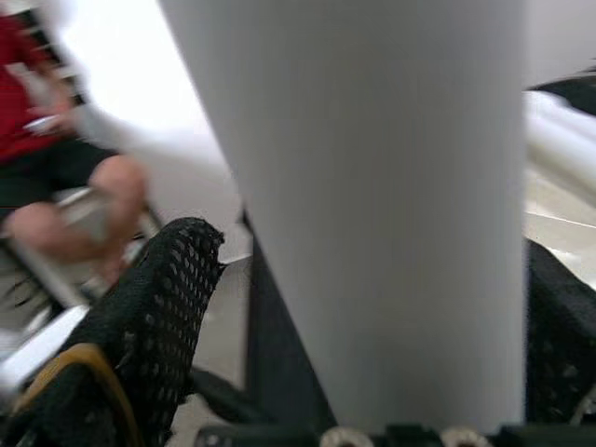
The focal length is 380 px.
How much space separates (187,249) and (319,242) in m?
0.044

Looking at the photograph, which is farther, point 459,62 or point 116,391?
point 116,391

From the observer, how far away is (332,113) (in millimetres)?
37

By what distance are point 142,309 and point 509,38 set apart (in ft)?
0.205

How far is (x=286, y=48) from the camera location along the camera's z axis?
36mm

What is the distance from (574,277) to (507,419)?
0.025 meters

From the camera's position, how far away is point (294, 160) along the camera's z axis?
0.041 m

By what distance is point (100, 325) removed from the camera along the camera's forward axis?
2.31 inches

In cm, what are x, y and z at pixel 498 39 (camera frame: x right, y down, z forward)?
(2.0, -1.8, 3.8)

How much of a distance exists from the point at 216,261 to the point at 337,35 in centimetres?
7.1

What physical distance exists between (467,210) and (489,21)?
1.9cm

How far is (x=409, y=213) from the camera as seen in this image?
0.134ft

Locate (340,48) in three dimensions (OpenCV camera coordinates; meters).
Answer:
(0.004, -0.015, 0.035)

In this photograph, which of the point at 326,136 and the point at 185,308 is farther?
the point at 185,308

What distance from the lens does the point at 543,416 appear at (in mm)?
60

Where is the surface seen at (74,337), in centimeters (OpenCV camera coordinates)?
(-3.5, 1.9, 5.8)

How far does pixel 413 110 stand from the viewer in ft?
0.120

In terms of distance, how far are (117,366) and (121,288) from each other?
1.4 cm

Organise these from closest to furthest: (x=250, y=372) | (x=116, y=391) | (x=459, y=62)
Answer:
(x=459, y=62) → (x=116, y=391) → (x=250, y=372)

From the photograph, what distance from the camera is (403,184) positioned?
0.040 meters

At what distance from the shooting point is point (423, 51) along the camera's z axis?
35 mm

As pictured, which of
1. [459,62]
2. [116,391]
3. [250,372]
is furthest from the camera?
[250,372]

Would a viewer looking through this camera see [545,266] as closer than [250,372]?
Yes
